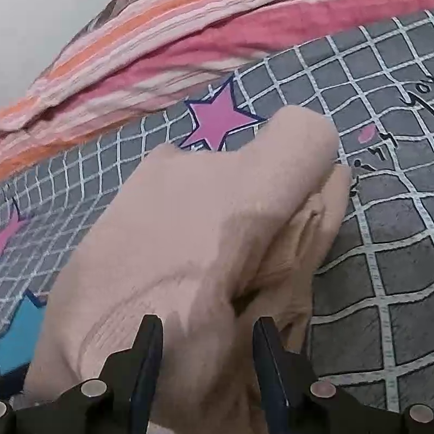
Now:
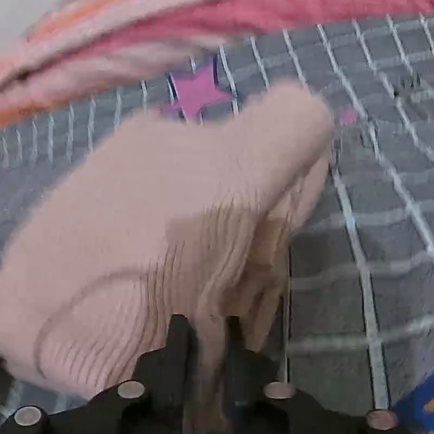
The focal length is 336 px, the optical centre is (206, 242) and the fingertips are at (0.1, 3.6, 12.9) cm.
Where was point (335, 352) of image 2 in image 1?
[353, 385]
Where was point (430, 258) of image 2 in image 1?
out of view
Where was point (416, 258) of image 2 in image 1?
out of view
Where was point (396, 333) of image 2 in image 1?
[412, 365]
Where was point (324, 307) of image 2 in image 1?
[343, 341]
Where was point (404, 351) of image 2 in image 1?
[419, 383]
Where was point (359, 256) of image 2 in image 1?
[378, 288]
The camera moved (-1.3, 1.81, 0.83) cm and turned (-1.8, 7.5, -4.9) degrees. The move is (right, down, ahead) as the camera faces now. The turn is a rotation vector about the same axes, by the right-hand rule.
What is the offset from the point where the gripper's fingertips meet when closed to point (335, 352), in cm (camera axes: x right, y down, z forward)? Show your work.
Same point in image 1: (353, 385)
Lens distortion: too large to triangulate
Estimated depth ≈ 13.2 cm
Right of the camera ≈ 5.6 cm
Down from the camera ≈ 4.8 cm
From the fingertips = (right, down, depth) − fingertips = (5.6, 4.8, 13.2) − (0.1, 3.6, 12.9) = (5.5, 1.2, 0.3) cm
Is that point where the fingertips would close? no
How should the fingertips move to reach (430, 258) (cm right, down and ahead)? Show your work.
Same point in image 1: out of view, so can't triangulate
Estimated depth ≈ 14.5 cm
Right of the camera ≈ 11.5 cm
Down from the camera ≈ 0.8 cm
From the fingertips = (right, down, depth) − fingertips = (11.5, 0.8, 14.5) − (0.1, 3.6, 12.9) = (11.4, -2.8, 1.6) cm
Is that point where the fingertips would close? no
